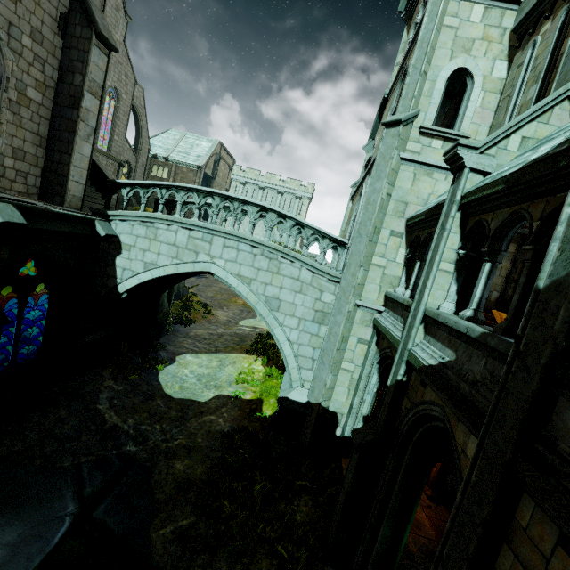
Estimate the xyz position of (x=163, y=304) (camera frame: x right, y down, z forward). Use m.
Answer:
(-6.03, 0.95, 14.14)

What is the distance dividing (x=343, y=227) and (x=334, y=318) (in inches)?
334

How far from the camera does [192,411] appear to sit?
11.0 metres

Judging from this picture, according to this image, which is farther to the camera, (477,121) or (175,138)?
(175,138)

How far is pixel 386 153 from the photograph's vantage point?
8.67 m

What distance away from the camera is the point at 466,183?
5.63 metres

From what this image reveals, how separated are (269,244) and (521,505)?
26.9 ft

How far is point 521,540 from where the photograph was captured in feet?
9.09

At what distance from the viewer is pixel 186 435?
9.73 meters

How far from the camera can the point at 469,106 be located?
8.56 metres

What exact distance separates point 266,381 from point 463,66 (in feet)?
44.3

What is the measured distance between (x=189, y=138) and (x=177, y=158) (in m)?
5.68

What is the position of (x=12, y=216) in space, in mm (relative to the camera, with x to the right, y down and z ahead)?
(-6379, -1592, 6660)

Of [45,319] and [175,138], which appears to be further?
[175,138]

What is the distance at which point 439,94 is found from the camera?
8617 mm

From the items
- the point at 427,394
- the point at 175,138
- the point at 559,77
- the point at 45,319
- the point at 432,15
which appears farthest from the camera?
the point at 175,138

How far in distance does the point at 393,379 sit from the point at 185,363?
10.9 metres

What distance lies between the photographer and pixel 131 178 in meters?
37.1

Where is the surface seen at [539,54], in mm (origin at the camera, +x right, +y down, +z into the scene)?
(6221, -5633, 6973)

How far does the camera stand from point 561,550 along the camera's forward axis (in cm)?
241

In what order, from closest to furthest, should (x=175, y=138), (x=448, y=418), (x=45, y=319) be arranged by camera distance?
(x=448, y=418), (x=45, y=319), (x=175, y=138)

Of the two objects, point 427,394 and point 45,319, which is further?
point 45,319

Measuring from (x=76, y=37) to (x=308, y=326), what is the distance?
12.7 meters
